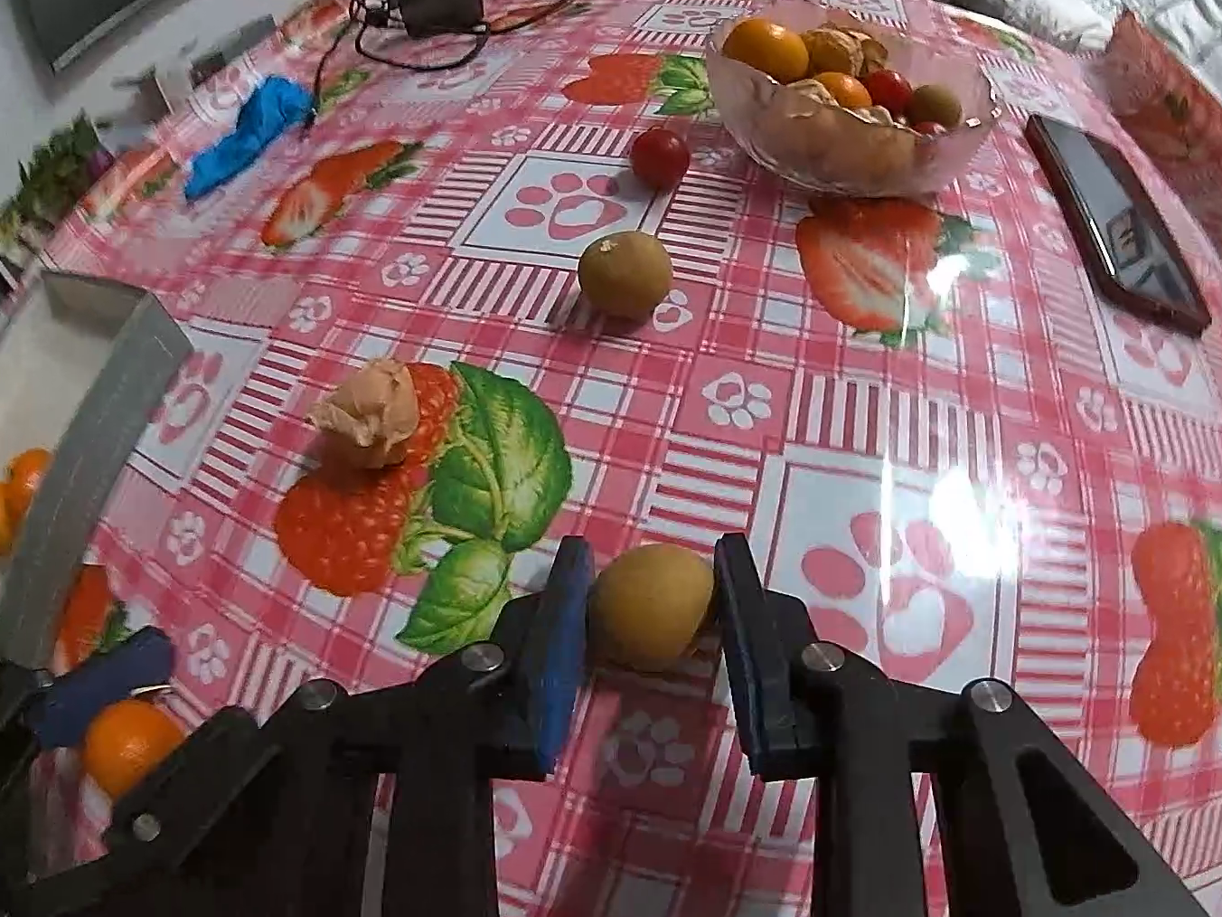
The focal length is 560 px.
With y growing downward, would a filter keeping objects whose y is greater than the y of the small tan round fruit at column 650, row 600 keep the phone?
no

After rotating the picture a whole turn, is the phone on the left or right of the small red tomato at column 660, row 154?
right

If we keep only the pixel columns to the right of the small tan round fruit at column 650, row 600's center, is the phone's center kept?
yes

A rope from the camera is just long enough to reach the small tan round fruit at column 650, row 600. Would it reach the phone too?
no

